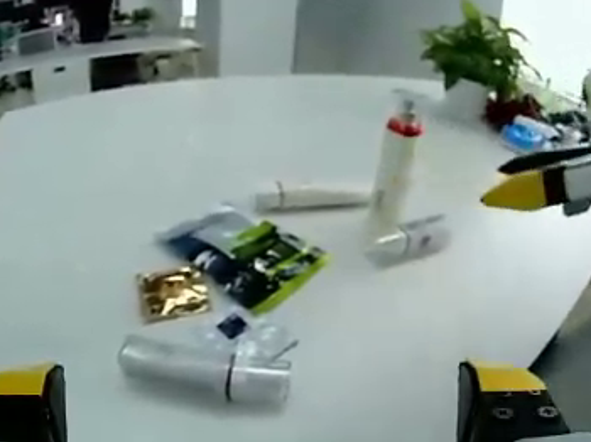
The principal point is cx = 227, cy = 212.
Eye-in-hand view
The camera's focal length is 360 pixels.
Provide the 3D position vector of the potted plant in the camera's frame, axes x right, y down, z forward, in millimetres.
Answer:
(657, -468, 801)
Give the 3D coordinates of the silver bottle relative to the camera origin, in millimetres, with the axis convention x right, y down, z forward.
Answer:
(-32, 103, 223)
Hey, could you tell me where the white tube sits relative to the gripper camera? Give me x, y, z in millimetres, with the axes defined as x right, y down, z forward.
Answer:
(80, -25, 446)
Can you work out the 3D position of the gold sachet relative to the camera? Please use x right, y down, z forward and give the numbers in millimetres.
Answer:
(-70, 71, 317)
